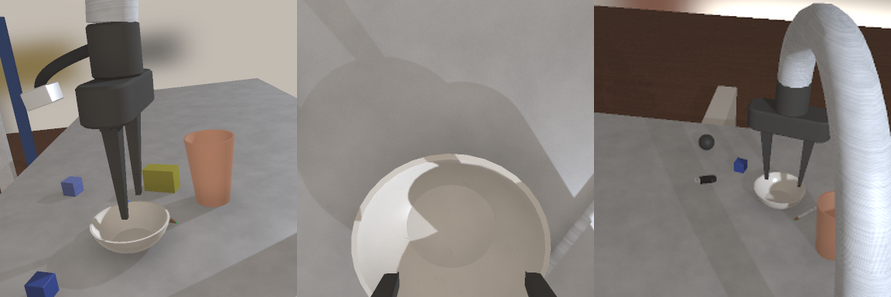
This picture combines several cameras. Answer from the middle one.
1. Find: distance between gripper tips and the bowl. Report lengths in cm. Round it.
5 cm
